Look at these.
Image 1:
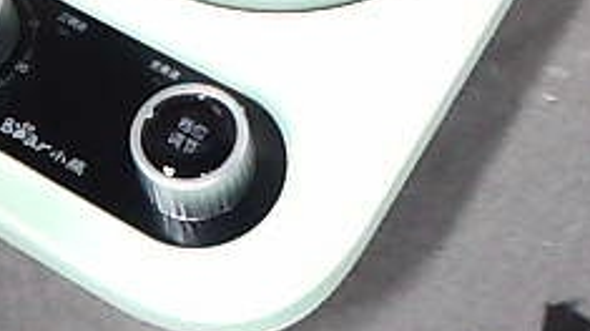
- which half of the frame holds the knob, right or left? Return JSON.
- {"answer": "left"}
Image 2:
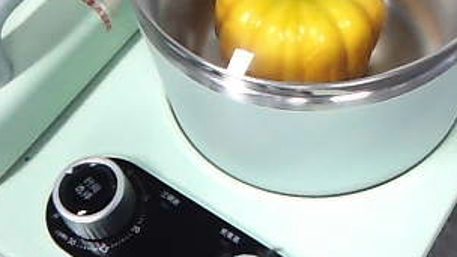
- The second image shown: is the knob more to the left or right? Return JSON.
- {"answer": "left"}
